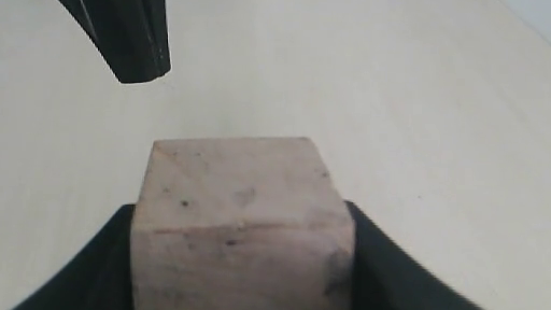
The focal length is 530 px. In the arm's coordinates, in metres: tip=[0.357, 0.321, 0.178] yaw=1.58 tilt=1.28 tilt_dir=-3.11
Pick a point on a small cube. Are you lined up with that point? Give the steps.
Small cube: at (242, 262)
Going straight down, the gripper lands at: (237, 244)
Offset right in the picture ≈ 0.002 m
Offset up in the picture ≈ -0.022 m
Picture right, in the arm's axes = (cos(yaw), sin(yaw)) = (cos(1.58), sin(1.58)) = (-0.009, 1.000)
Picture up, in the arm's axes = (-sin(yaw), cos(yaw)) = (-1.000, -0.009)
Move = offset right × picture right + offset up × picture up = 0.002 × (-0.009, 1.000) + (-0.022) × (-1.000, -0.009) = (0.022, 0.002) m
Goal = tip + move = (0.357, 0.321) + (0.022, 0.002) = (0.379, 0.323) m
Length of the move = √(0.022² + 0.002²) = 0.022 m
Lined up (within 0.02 m)? 0.022 ≥ 0.02, so no
